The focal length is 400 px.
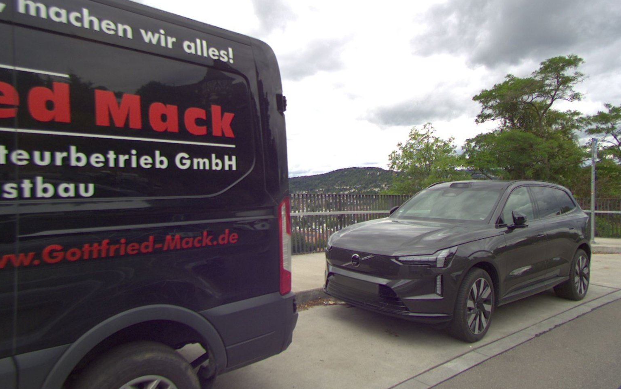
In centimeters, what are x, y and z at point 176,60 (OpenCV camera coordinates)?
(-71, -68, 213)

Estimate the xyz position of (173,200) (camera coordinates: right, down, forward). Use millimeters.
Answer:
(-725, 31, 2104)

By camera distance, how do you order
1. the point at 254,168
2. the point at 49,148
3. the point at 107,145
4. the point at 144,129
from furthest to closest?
the point at 254,168
the point at 144,129
the point at 107,145
the point at 49,148

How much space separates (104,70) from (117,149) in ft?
1.17

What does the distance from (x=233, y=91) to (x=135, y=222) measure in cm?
93

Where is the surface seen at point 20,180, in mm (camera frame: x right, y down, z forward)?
(-1182, -54, 1606)

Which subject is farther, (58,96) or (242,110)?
(242,110)

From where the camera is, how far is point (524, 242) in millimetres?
4901

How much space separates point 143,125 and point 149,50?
39 cm

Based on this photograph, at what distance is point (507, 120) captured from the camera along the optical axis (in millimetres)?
24539

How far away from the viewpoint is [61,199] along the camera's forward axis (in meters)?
1.72

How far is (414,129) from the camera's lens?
23049mm

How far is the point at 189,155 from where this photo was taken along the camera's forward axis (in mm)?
2145

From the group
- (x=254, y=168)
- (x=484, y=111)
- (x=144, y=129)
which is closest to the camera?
(x=144, y=129)

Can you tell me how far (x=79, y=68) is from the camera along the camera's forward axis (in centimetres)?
178

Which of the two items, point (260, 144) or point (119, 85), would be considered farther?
point (260, 144)

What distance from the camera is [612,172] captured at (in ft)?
71.7

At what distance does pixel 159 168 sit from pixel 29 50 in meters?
0.73

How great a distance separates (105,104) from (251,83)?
85cm

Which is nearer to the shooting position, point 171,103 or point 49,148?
point 49,148

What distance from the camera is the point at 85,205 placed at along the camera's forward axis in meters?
1.81

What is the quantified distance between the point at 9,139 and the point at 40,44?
428 mm

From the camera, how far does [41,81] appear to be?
66.2 inches
